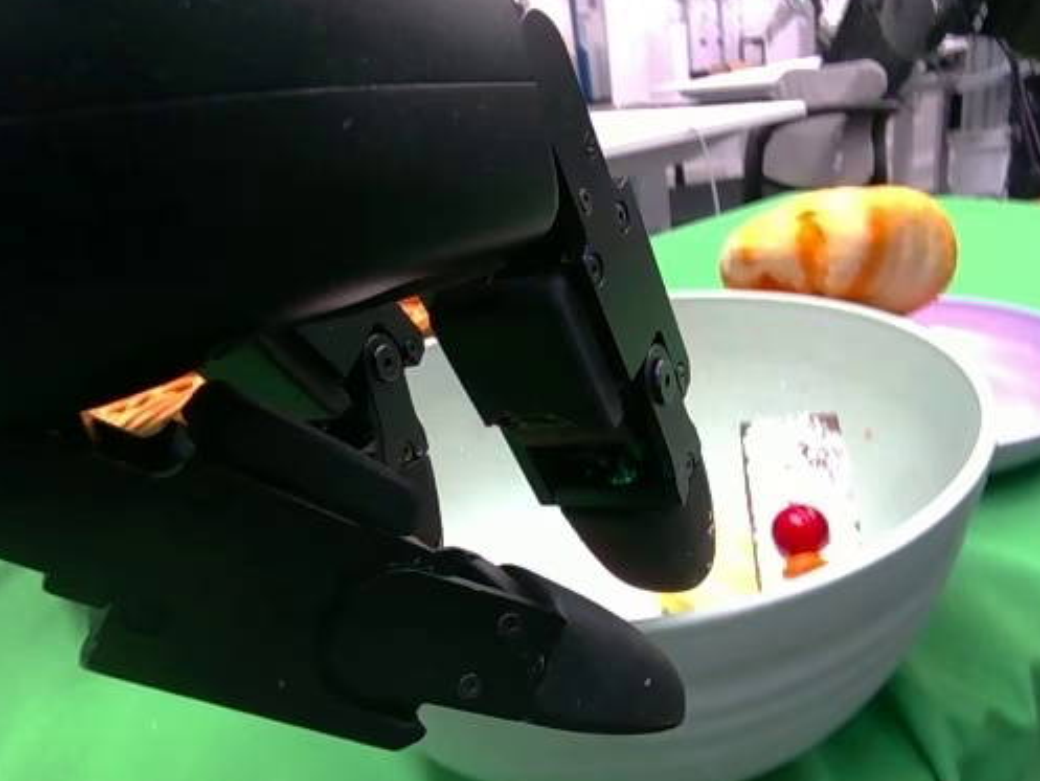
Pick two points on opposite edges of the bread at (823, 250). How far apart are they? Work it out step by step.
Real size ≈ 10.7 cm
Opposite edges: (722, 250), (957, 250)
Apparent size = 957 - 722 = 235 px
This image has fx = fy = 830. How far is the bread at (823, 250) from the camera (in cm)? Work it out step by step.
Distance from the camera = focal length * real size / apparent size = 830 * 10.7 / 235 = 37.8 cm
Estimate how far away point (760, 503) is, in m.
0.207
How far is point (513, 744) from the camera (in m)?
0.165
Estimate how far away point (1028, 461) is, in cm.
34.2
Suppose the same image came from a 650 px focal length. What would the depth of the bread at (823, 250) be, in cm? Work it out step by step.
Distance from the camera = focal length * real size / apparent size = 650 * 10.7 / 235 = 29.6 cm
